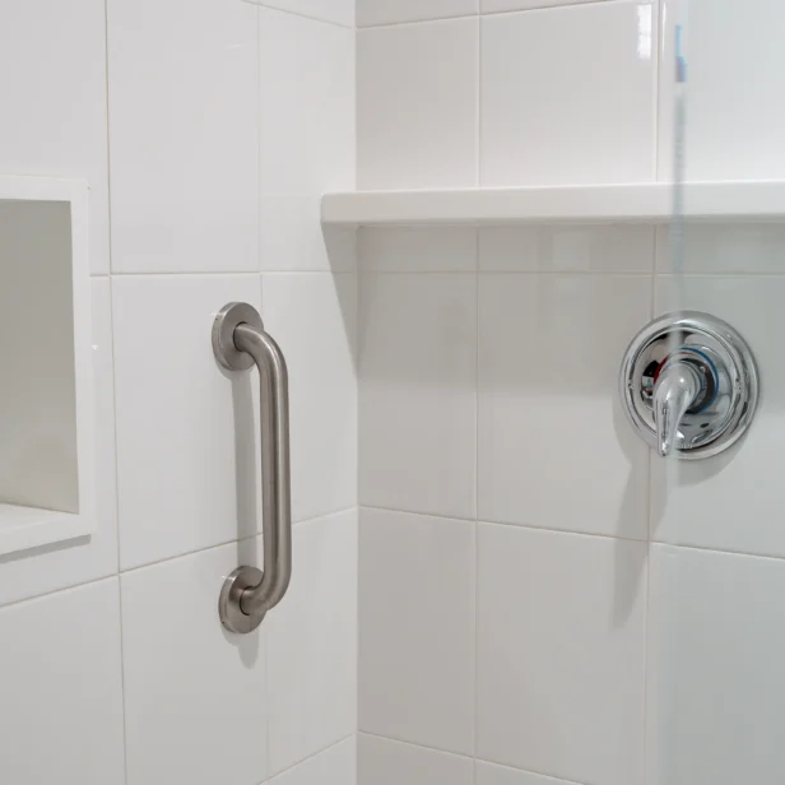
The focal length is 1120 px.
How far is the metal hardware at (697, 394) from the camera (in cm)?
89.4
